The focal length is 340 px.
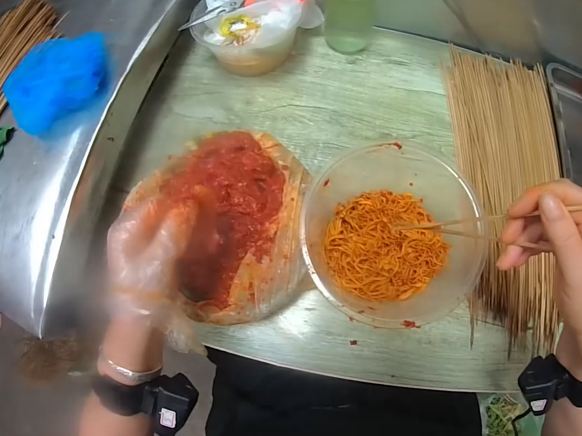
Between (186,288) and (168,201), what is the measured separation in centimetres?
13.5

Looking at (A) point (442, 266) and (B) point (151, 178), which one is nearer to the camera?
(A) point (442, 266)

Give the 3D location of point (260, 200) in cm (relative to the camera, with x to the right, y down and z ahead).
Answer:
(-3.2, -1.8, 35.7)

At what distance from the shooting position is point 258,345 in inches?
14.85

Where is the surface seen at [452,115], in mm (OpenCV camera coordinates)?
(239, -154, 443)

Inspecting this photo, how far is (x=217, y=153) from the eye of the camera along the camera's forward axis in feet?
1.211

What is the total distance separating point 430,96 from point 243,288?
0.384 metres

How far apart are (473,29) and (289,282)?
50.8 cm

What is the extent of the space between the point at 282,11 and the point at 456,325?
0.471 metres

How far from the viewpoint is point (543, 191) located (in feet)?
0.555

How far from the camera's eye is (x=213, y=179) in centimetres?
36.5

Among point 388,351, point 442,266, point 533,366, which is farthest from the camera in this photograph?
point 388,351

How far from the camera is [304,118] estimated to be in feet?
1.502

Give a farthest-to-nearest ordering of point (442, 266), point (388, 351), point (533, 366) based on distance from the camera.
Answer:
1. point (388, 351)
2. point (442, 266)
3. point (533, 366)

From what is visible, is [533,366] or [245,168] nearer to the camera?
[533,366]

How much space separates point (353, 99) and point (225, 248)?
0.281 metres

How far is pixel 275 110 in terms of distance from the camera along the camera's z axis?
46.4 centimetres

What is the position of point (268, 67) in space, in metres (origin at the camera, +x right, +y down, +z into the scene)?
(-0.036, -0.221, 0.461)

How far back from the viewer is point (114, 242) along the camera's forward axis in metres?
0.246

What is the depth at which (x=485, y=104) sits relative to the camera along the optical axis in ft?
1.415

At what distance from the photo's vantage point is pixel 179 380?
0.858 ft

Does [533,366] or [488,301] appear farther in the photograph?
[488,301]

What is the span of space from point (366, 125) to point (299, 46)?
0.184 metres
